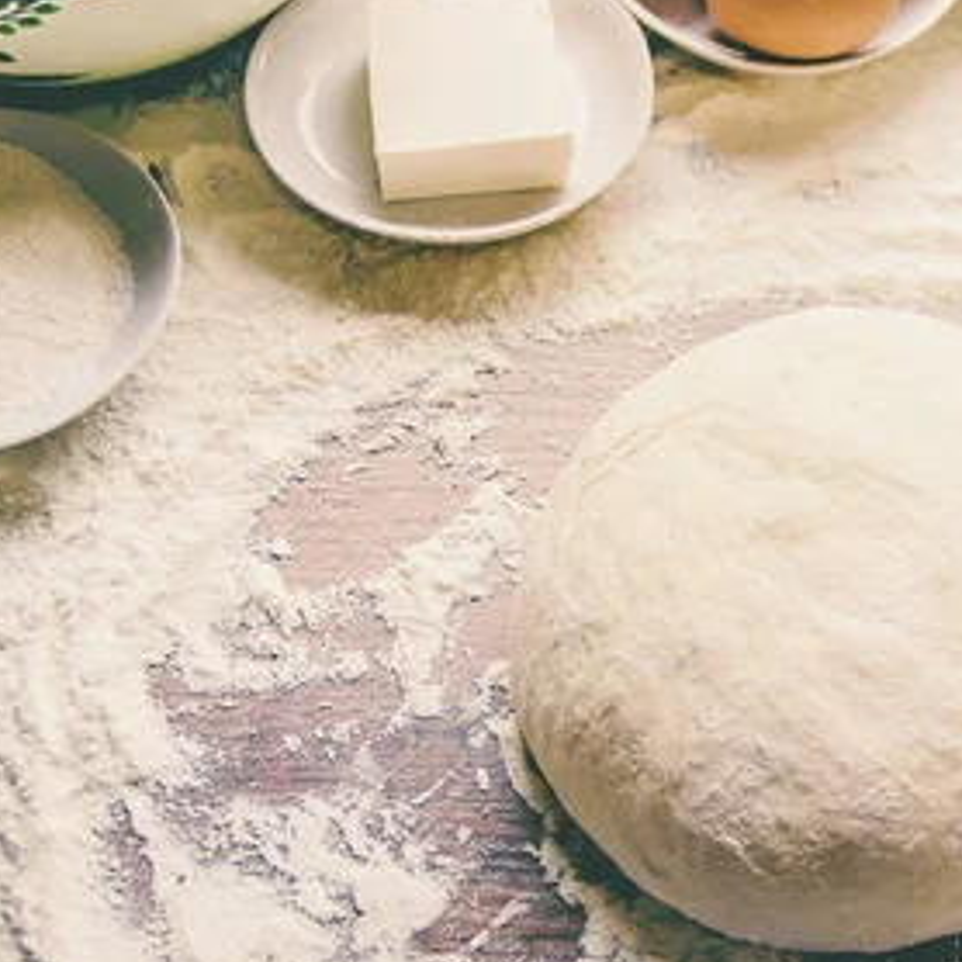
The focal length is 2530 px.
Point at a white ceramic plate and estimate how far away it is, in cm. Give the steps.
Location: (337, 91)
Edge pixels: (243, 102), (652, 81)
Apparent span = √((652 - 243)² + (102 - 81)²) = 410 px
True span ≈ 11.8 cm
Distance from the camera = focal length · true span / apparent span = 2530 · 11.8 / 410 = 72.8 cm
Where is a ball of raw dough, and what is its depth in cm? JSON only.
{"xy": [839, 628], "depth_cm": 59.6}
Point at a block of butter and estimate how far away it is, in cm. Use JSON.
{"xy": [468, 91], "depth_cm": 69.5}
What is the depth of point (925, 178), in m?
0.733
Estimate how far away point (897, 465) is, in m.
0.616
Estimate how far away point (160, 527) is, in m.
0.664
